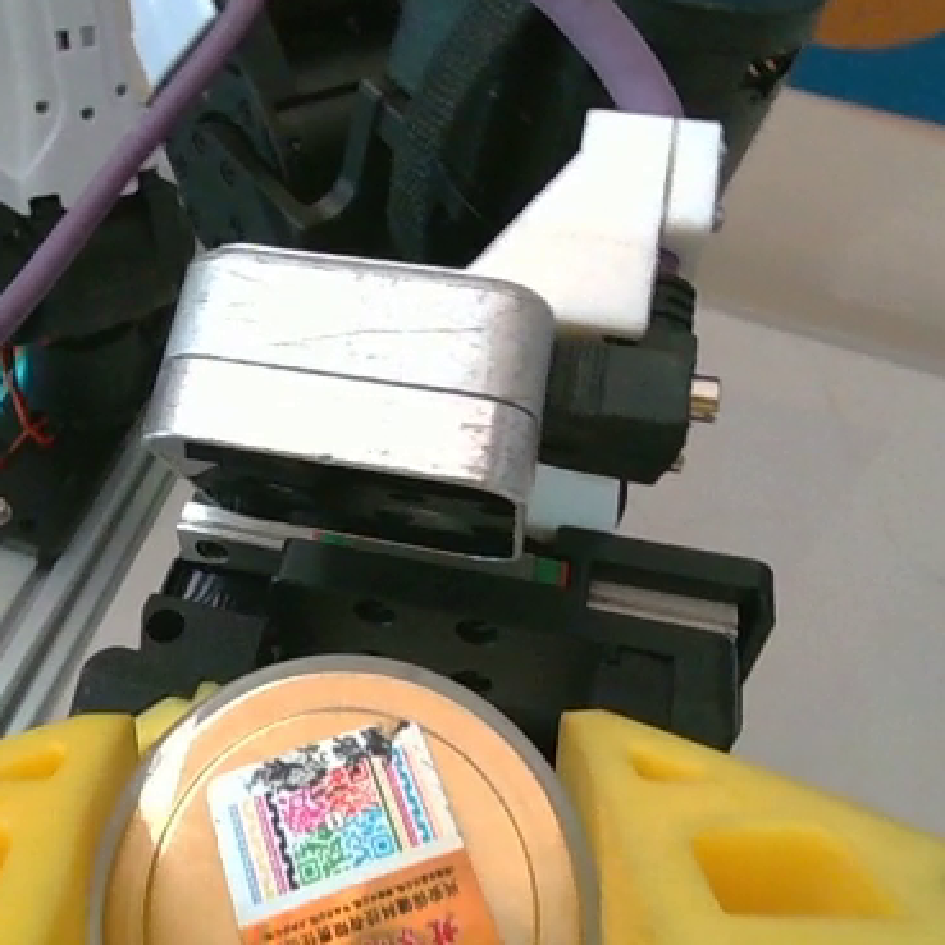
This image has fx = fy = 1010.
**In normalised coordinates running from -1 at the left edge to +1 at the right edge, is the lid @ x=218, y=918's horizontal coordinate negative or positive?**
Negative.

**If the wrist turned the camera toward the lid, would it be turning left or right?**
Left.

